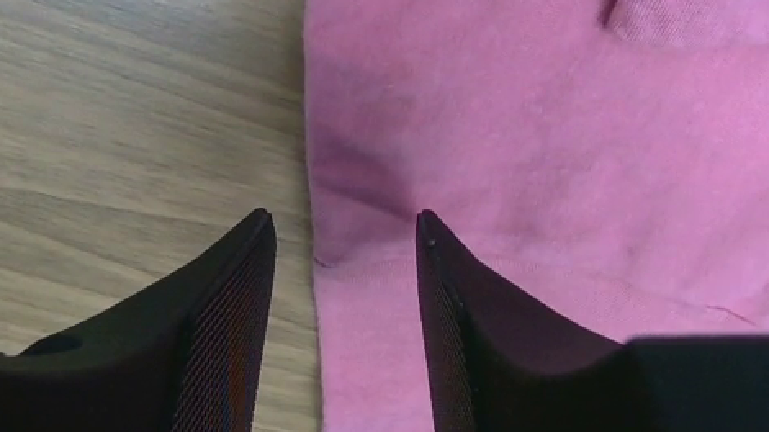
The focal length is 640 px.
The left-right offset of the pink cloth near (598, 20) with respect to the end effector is 2.2 inches to the right.
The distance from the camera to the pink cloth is 5.5 inches.
